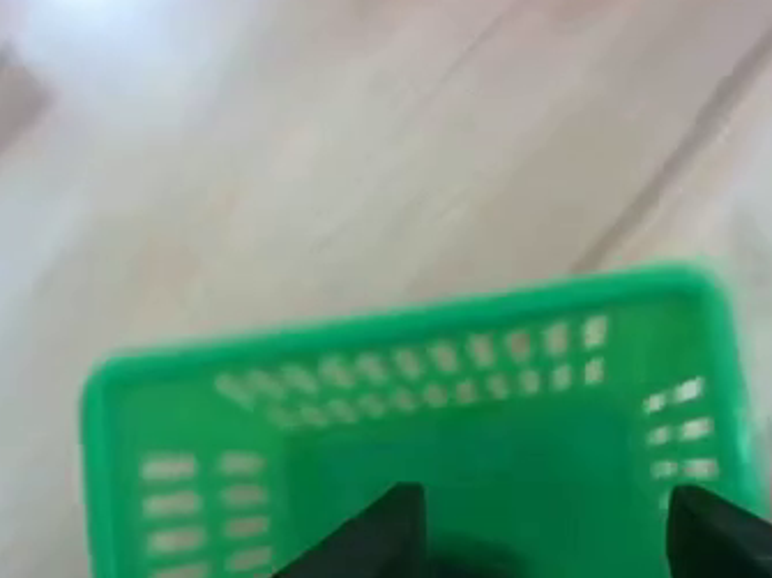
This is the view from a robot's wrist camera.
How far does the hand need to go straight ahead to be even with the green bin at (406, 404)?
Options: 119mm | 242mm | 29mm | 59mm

59mm

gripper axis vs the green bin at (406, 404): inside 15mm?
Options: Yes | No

No

